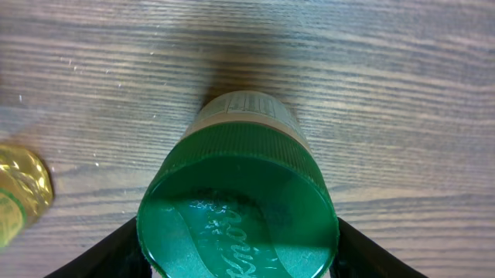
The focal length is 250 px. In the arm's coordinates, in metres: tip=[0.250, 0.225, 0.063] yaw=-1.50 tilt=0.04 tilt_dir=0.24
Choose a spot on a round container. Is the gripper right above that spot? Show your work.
Round container: pixel (237, 217)
Going straight down, the gripper lands at: (244, 229)
Gap right in the picture ≈ -0.002 m
Gap up in the picture ≈ 0.016 m
Picture right, in the arm's axes = (cos(yaw), sin(yaw)) = (cos(-1.50), sin(-1.50)) = (0.071, -0.997)
Picture up, in the arm's axes = (-sin(yaw), cos(yaw)) = (0.997, 0.071)
Move = gap right × picture right + gap up × picture up = -0.002 × (0.071, -0.997) + 0.016 × (0.997, 0.071) = (0.016, 0.003) m
New position = tip + move = (0.250, 0.225) + (0.016, 0.003) = (0.266, 0.228) m
Distance to move = √(0.016² + 0.003²) = 0.016 m
Lined up (within 0.02 m)? 0.016 < 0.02, so yes
